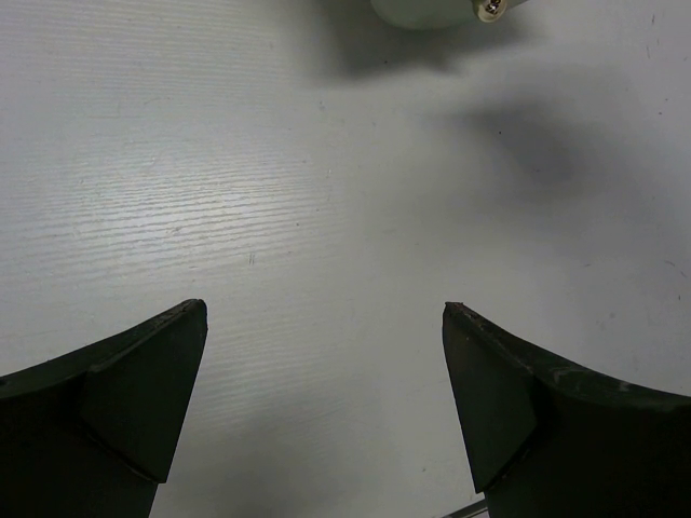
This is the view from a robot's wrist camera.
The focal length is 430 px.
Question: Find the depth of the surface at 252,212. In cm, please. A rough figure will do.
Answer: It's 28 cm away.

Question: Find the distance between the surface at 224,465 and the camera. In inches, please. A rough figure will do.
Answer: Approximately 10 in.

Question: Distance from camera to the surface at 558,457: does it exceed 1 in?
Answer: Yes

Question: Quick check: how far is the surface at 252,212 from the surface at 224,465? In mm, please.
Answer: Roughly 158 mm.

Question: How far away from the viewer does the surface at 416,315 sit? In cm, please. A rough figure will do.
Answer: Around 31 cm.

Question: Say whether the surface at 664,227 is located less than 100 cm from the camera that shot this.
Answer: Yes

